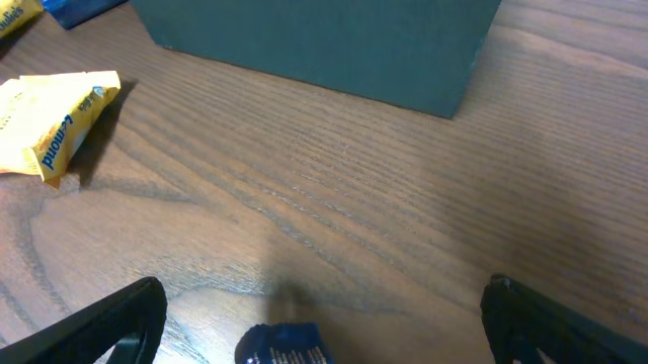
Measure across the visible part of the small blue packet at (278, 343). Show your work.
Actual size ≈ 3.1 cm
Endpoints: (238, 343), (322, 343)
Size in the image = 322 - 238 = 84 px
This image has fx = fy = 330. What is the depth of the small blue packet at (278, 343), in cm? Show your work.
Depth = focal length * actual size / size in the image = 330 * 3.1 / 84 = 12.2 cm
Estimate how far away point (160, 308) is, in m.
0.094
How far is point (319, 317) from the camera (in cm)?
14.0
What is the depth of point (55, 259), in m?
0.160
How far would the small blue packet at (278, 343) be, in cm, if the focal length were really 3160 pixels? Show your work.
Depth = focal length * actual size / size in the image = 3160 * 3.1 / 84 = 116.6 cm
